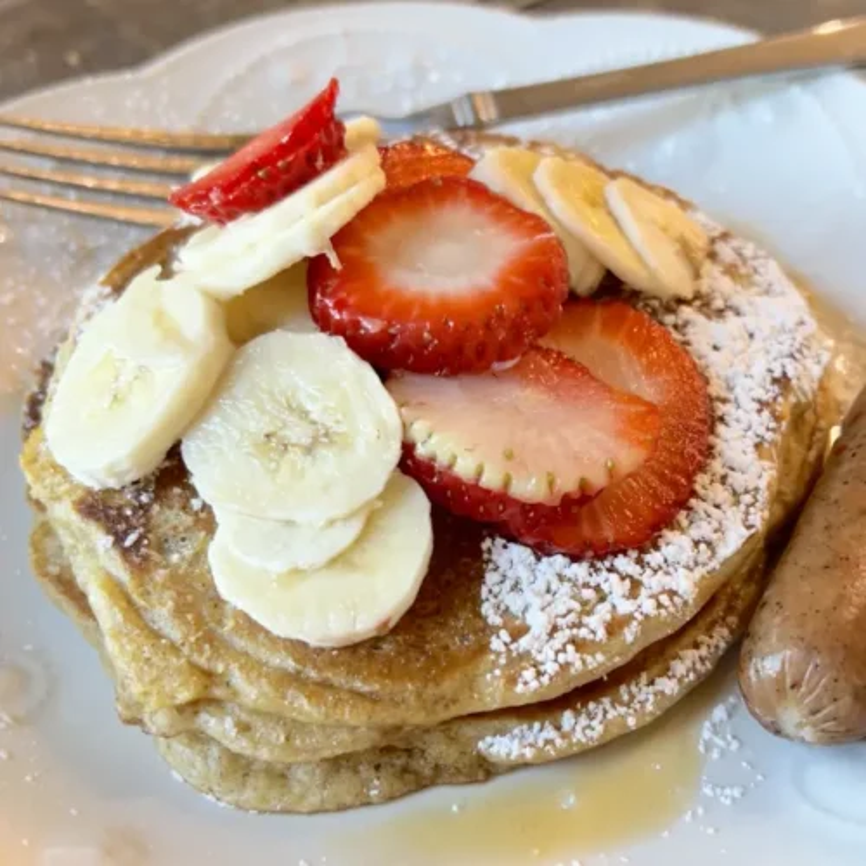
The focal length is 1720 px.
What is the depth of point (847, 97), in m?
0.34
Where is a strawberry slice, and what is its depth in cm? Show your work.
Pixel: (520, 437)
Endpoints: (406, 440), (655, 433)
Span in pixels = sqrt((655 - 406)^2 + (440 - 433)^2) = 249 px
True span ≈ 3.6 cm
Depth = focal length * true span / span in pixels = 1720 * 3.6 / 249 = 24.9 cm
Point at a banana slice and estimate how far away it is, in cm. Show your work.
Pixel: (135, 381)
Endpoints: (73, 477), (194, 290)
Span in pixels = sqrt((194 - 73)^2 + (477 - 290)^2) = 223 px
True span ≈ 3.3 cm
Depth = focal length * true span / span in pixels = 1720 * 3.3 / 223 = 25.5 cm
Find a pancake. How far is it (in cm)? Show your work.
Pixel: (471, 601)
Endpoints: (118, 685), (811, 477)
Span in pixels = sqrt((811 - 118)^2 + (685 - 477)^2) = 724 px
True span ≈ 10.8 cm
Depth = focal length * true span / span in pixels = 1720 * 10.8 / 724 = 25.7 cm
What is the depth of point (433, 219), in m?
0.27
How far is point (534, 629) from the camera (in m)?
0.25
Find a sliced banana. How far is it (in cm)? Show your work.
Pixel: (342, 581)
Endpoints: (246, 613), (432, 542)
Span in pixels = sqrt((432 - 246)^2 + (613 - 542)^2) = 199 px
True span ≈ 2.8 cm
Depth = focal length * true span / span in pixels = 1720 * 2.8 / 199 = 24.2 cm
